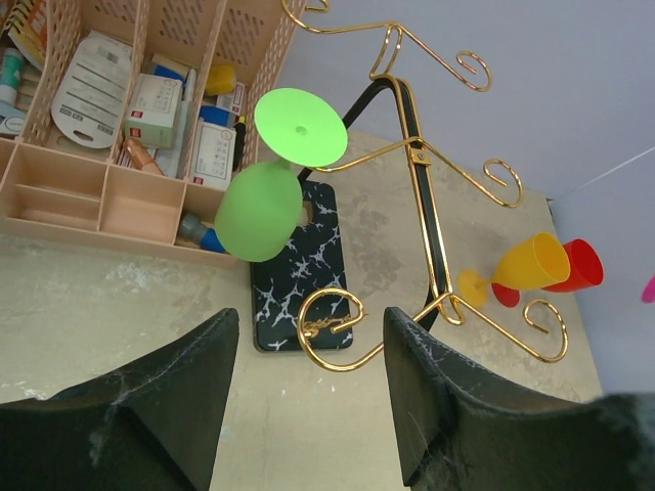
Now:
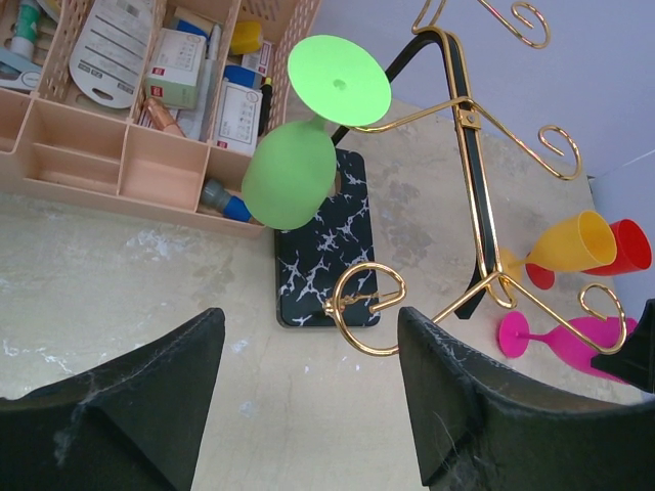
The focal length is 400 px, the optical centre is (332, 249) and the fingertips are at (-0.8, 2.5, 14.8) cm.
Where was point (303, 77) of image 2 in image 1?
[268, 124]
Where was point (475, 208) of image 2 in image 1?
[427, 236]
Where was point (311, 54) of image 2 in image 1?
[275, 105]
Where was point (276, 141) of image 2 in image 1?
[247, 179]
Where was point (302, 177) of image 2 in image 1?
[271, 212]
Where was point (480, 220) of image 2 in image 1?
[431, 247]
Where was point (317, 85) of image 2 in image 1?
[281, 131]
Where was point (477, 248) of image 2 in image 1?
[429, 272]
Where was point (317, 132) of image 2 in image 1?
[284, 171]
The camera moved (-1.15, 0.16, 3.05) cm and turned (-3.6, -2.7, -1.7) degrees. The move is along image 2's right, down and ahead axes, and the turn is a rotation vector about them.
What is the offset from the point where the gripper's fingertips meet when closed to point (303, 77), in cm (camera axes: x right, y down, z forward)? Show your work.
Same point in image 1: (268, 124)
Lens distortion: small, but the point shifts too little to triangulate reliably
Estimated depth ≈ 25.7 cm
Right of the camera = (x - centre x) × depth / focal length = (303 - 332) × 25.7 / 400 = -1.9 cm
Down from the camera = (y - centre y) × depth / focal length = (77 - 249) × 25.7 / 400 = -11.1 cm
From the fingertips = (right, down, depth) - fingertips = (-1.9, -11.1, 25.7) - (-0.8, 2.5, 14.8) = (-1.1, -13.6, 10.9) cm
If I closed now, would that point be between the fingertips? no
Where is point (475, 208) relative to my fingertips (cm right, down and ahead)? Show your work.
Same point in image 1: (427, 236)
Lens distortion: small
Without the rotation = (427, 236) rotated by (3.6, 2.7, 1.7) degrees = (448, 214)
Disparity in x = 448 - 475 = -27 px
Pixels from centre = 448 - 332 = 116 px
Depth = (focal length × move right - pixels from centre × move ahead) / disparity = (400 × (-1.15) - 116 × 3.05) / (-27) = (-460 - 353.8) / (-27) = -813.8 / (-27) = 30.1 cm
Right of the camera = (x - centre x) × depth / focal length = (475 - 332) × 30.1 / 400 = 10.8 cm
Down from the camera = (y - centre y) × depth / focal length = (208 - 249) × 30.1 / 400 = -3.1 cm
From the fingertips = (right, down, depth) - fingertips = (10.8, -3.1, 30.1) - (-0.8, 2.5, 14.8) = (11.6, -5.6, 15.3) cm
If I closed now, would that point be between the fingertips? no
